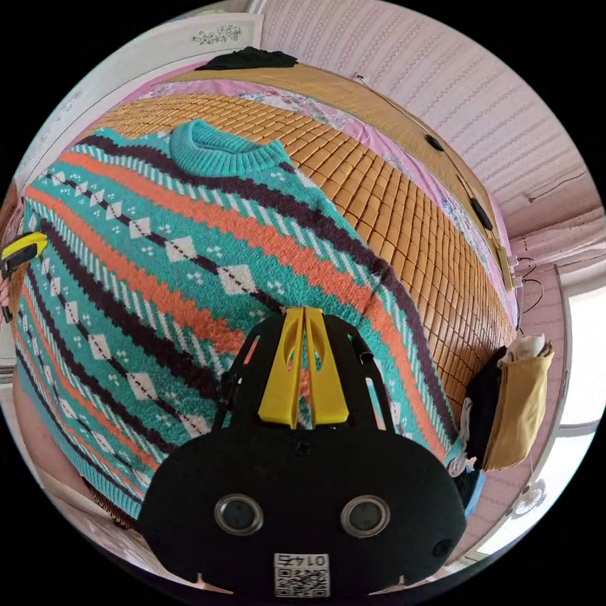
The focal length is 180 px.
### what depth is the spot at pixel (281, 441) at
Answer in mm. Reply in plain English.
The spot at pixel (281, 441) has a depth from the camera of 46mm.

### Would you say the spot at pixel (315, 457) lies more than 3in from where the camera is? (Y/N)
N

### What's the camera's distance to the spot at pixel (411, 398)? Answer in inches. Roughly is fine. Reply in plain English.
The spot at pixel (411, 398) has a depth from the camera of 7in.

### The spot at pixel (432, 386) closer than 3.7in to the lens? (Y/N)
N

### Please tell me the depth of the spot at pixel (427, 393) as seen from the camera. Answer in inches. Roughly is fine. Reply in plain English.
In camera coordinates, the spot at pixel (427, 393) has a depth of 8in.

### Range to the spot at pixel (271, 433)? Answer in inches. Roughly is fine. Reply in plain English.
The camera sees the spot at pixel (271, 433) at a depth of 2in.

